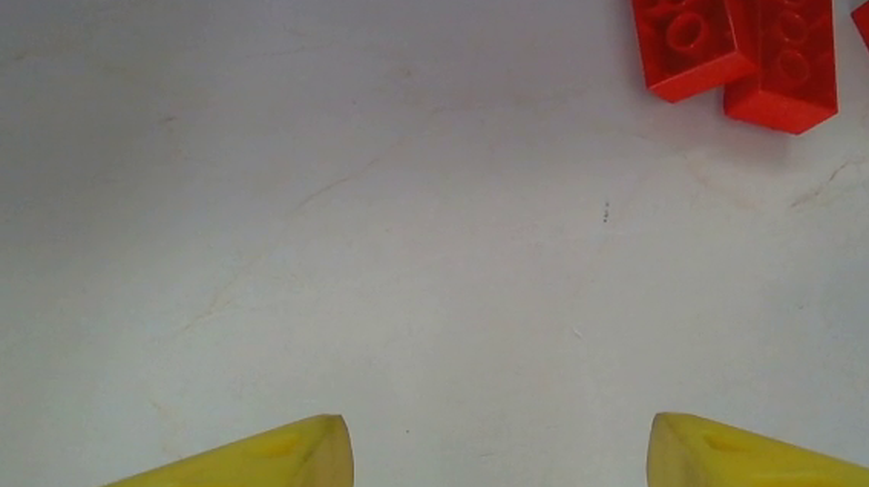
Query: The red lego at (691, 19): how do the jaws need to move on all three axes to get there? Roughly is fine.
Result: Head 64 millimetres to the right, 46 millimetres up and 138 millimetres forward.
